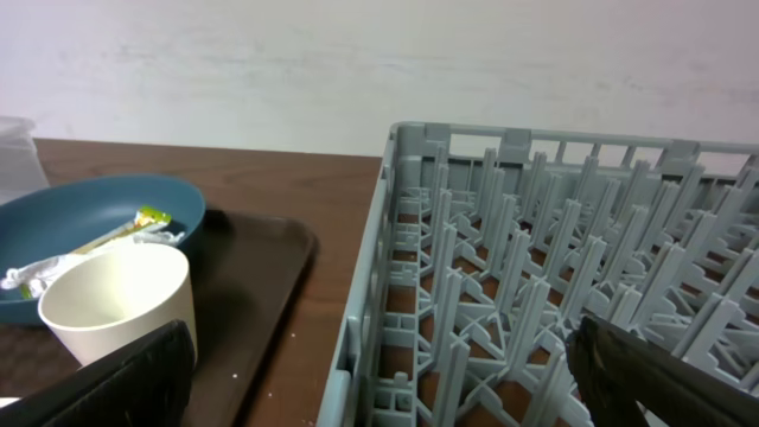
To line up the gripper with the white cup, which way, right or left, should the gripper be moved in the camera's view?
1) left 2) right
1
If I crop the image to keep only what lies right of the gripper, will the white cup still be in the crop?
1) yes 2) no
2
